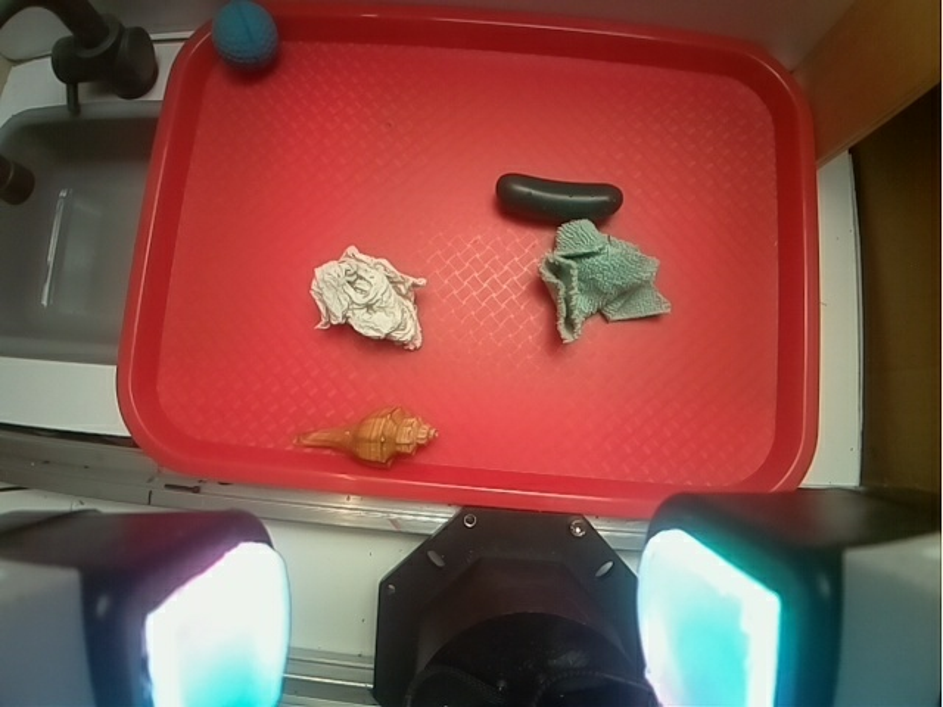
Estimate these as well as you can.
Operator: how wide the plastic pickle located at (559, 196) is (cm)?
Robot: 2.4 centimetres
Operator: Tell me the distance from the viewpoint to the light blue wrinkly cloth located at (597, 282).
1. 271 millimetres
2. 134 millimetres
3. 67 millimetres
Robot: 1
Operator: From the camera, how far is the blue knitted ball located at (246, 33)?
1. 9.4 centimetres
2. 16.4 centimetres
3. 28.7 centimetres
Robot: 3
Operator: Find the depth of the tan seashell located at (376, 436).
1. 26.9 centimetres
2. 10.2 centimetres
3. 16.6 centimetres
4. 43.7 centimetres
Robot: 1
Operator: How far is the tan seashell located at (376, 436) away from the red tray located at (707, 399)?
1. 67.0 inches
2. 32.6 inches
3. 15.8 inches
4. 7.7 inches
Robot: 4
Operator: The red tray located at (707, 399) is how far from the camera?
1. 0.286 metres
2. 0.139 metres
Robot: 1
